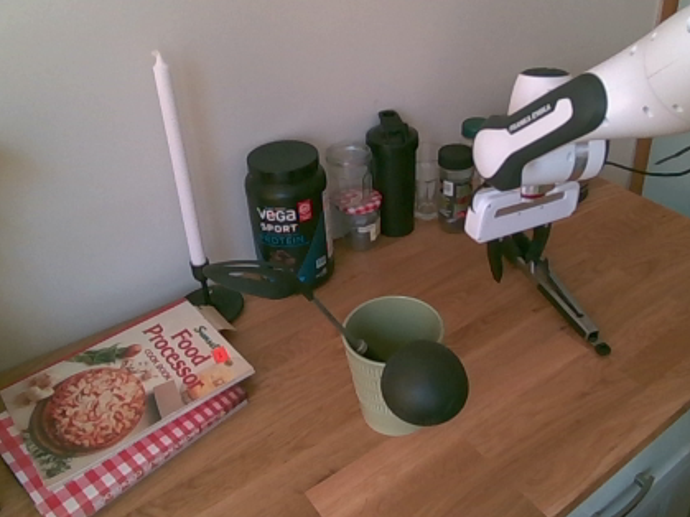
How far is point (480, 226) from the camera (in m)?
0.96
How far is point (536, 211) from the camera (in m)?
1.01
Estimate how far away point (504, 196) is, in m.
0.96
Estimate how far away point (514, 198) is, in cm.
97.2
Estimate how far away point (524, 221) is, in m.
1.01
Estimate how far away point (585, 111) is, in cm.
66.6
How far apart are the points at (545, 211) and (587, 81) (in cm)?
38.2
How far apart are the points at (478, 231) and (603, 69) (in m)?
0.36
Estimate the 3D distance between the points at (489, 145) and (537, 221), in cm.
25.1
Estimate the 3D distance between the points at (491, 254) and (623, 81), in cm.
44.3
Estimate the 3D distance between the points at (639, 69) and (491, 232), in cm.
40.7
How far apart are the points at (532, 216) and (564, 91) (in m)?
0.35
